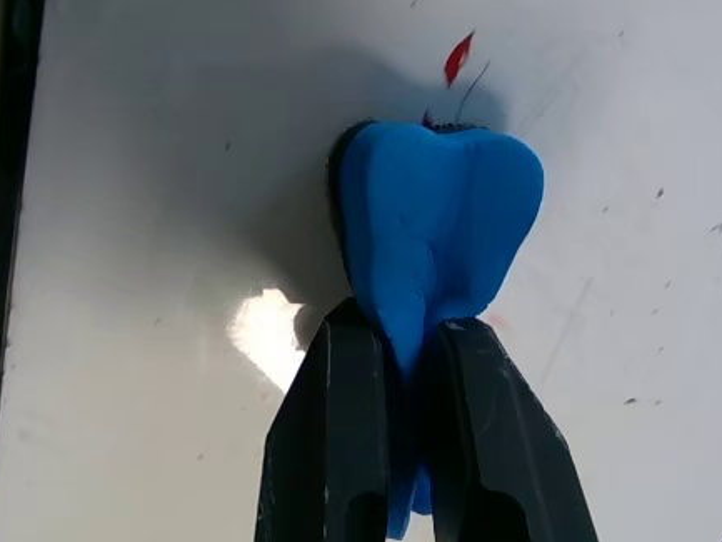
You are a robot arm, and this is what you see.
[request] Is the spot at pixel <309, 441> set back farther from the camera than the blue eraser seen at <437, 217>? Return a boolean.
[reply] false
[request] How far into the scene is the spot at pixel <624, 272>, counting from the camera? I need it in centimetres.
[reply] 15.2 cm
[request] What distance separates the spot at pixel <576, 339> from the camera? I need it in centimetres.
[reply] 15.8 cm
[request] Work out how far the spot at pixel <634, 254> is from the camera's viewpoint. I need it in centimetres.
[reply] 15.0 cm
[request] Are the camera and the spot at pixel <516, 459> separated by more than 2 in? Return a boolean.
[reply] true
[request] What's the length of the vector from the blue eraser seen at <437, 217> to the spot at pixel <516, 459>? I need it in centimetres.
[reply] 4.1 cm
